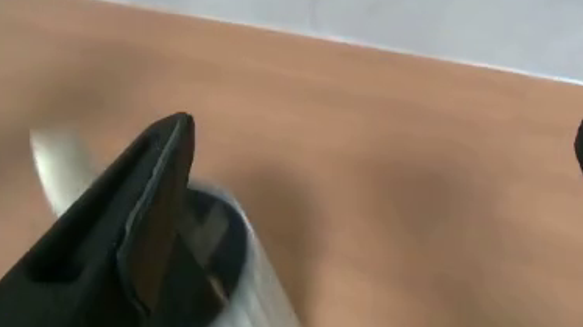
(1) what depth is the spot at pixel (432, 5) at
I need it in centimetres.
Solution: I'd estimate 67.9 centimetres.
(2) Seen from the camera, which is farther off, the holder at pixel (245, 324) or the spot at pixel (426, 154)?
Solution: The spot at pixel (426, 154), by depth.
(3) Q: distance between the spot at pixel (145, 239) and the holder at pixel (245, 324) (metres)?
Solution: Close to 0.230 metres.
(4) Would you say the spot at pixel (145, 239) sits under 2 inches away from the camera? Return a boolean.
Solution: false
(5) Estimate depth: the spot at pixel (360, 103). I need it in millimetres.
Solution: 701 millimetres or so.
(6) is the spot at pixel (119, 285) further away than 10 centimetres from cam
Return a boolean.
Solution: false
